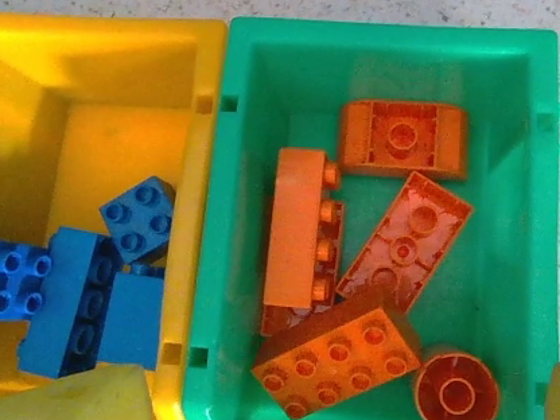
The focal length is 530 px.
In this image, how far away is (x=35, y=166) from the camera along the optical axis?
27.1cm

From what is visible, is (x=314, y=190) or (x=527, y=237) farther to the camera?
(x=314, y=190)

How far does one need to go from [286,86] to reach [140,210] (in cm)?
9.0

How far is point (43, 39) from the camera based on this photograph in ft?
0.71

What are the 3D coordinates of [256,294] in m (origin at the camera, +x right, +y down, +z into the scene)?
(-0.009, 0.035, 0.223)

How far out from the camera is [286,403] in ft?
0.72

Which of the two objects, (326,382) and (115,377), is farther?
(326,382)

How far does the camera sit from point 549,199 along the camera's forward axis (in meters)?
0.17

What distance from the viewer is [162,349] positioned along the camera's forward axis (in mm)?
183

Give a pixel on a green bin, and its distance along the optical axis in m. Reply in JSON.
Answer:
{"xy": [391, 49], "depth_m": 0.187}

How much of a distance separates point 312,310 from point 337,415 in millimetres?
48

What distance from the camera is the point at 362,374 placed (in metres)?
0.21

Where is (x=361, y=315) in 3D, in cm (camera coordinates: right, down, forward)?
(3.2, 4.1, 20.2)

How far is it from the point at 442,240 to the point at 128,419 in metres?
0.17

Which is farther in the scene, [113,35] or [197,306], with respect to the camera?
[113,35]

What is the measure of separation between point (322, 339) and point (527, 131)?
0.11m

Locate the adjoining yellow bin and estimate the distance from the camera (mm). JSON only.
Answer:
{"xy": [67, 49], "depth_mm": 222}

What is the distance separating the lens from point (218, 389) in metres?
0.18

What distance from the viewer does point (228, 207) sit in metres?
0.19
